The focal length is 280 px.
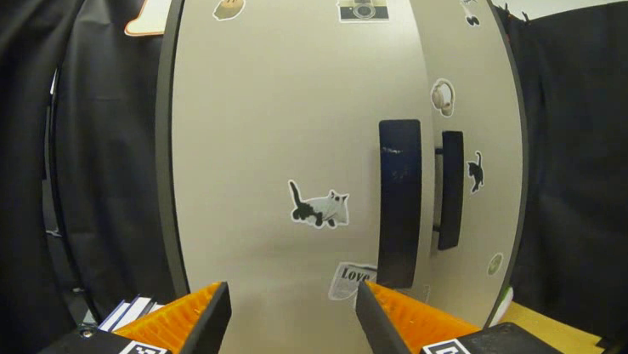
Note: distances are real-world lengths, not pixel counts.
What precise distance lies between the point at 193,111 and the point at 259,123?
0.233 feet

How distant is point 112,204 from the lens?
526mm

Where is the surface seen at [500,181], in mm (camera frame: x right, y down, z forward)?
(257, 10, 309)

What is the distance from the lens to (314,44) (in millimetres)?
213

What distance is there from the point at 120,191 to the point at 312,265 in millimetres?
555

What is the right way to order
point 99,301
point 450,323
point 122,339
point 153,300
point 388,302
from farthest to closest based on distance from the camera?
point 99,301
point 153,300
point 388,302
point 450,323
point 122,339

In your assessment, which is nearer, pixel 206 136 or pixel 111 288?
pixel 206 136

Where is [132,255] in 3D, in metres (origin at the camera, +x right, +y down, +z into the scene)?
(-0.452, 0.232, 0.547)

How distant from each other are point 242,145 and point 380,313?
0.184 meters

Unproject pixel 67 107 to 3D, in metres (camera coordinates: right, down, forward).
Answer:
(-0.587, -0.185, 0.429)

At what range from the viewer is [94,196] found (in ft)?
1.627

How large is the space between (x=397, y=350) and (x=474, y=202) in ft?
0.923

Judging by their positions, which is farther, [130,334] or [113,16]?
[113,16]

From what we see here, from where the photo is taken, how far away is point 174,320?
93 mm

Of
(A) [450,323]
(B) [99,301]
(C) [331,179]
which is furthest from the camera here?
(B) [99,301]

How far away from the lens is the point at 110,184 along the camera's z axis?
52.1 cm

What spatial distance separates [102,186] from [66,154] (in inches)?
5.26

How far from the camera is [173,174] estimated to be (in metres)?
0.241

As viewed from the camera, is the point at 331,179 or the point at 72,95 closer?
the point at 331,179

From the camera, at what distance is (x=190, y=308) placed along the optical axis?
109mm

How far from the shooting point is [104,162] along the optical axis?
0.509 m

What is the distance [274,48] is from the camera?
0.219 meters

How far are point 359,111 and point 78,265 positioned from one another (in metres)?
0.749
